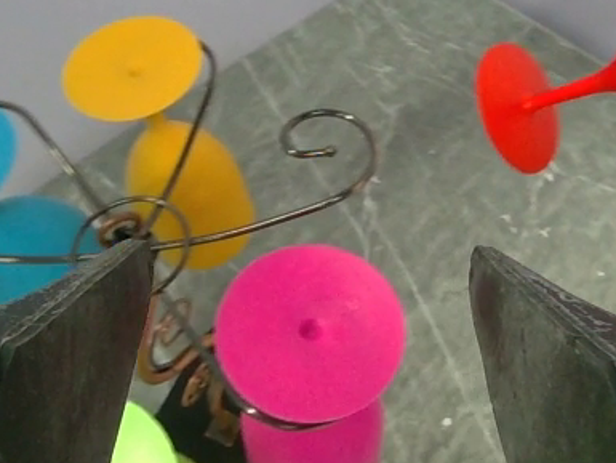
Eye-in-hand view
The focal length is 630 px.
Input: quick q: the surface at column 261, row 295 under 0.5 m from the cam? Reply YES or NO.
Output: YES
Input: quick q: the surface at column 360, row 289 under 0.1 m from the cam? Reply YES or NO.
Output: NO
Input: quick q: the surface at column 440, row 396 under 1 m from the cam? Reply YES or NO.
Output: YES
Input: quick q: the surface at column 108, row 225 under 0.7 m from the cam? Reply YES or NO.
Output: YES
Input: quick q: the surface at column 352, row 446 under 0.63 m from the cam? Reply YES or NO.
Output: YES
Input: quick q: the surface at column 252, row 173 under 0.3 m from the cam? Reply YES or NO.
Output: NO
